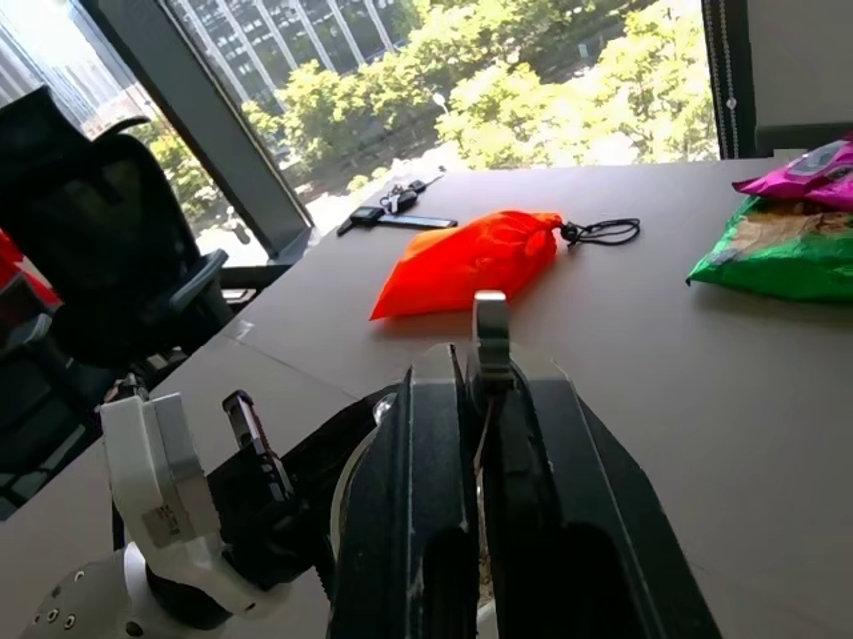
For the shortest reach from an image edge to the pink snack packet at (819, 176), should the arm enter from the right or left edge?
a) right
b) left
a
If the camera panned right, would the green snack packet at (783, 249)'s distance from the centre of the view grow?
a) no
b) yes
a
